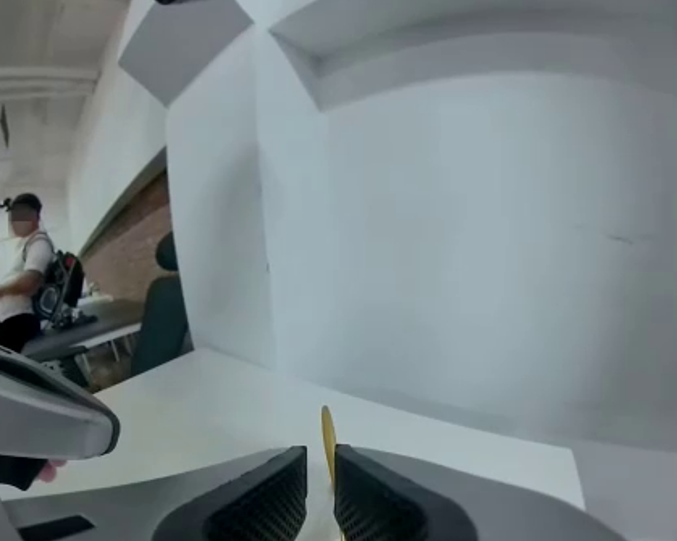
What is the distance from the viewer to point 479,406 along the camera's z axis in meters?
0.420

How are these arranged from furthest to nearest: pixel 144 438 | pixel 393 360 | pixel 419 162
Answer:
pixel 393 360
pixel 419 162
pixel 144 438

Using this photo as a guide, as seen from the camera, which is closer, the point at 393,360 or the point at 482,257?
the point at 482,257

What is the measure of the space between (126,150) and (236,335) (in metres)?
1.135

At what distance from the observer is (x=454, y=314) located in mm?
441

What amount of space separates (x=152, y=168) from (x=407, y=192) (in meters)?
0.991

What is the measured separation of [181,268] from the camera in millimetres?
606

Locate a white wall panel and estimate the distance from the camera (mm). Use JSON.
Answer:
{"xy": [524, 201], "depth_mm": 366}

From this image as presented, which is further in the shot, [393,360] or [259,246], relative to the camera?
[393,360]

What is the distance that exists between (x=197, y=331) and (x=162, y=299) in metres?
0.340

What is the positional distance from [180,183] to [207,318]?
0.362m

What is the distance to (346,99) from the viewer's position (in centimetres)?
50.0

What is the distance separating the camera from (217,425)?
294 mm

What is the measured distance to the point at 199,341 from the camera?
0.611 m

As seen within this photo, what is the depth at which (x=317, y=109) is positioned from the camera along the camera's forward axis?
519 millimetres

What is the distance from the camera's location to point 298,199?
1.561 feet

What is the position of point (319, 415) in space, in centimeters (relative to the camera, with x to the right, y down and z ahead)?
(-2.7, 22.2, 33.0)

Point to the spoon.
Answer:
(330, 449)

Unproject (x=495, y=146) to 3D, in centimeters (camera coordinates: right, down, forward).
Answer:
(26.6, -22.1, 37.9)
